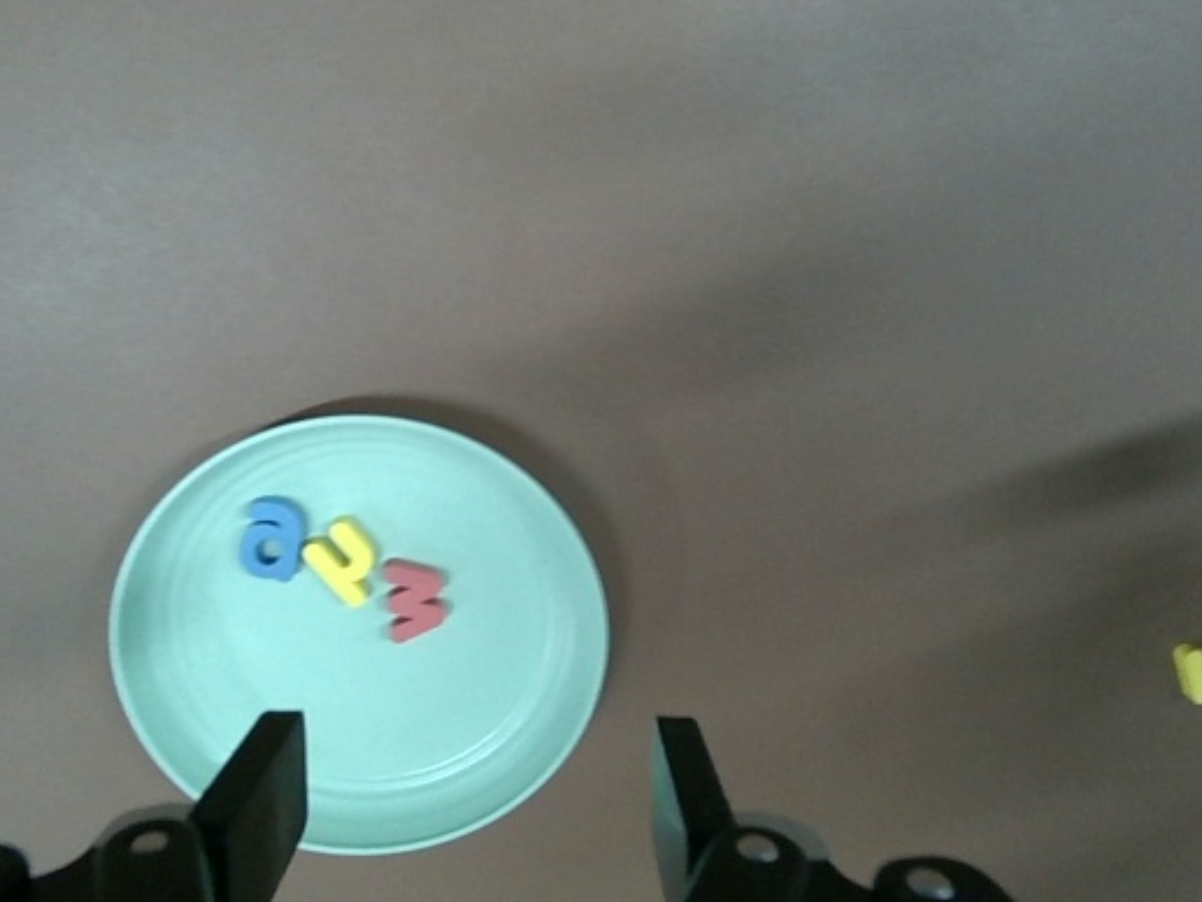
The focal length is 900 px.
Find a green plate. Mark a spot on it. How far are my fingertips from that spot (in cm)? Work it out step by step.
Where the fingertips would meet: at (478, 783), depth ~ 16.4 cm
Green plate: at (438, 728), depth ~ 40.0 cm
Forward = object depth - fingertip depth = 40.0 - 16.4 = 23.6 cm
Right of the fingertips ~ -3.3 cm
Down from the fingertips ~ 6.5 cm
Straight-line distance = sqrt(forward**2 + right**2 + down**2) = sqrt(23.6**2 + (-3.3)**2 + 6.5**2) = 24.7 cm
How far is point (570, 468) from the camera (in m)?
0.380
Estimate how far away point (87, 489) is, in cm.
36.3
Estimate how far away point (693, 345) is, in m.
0.370
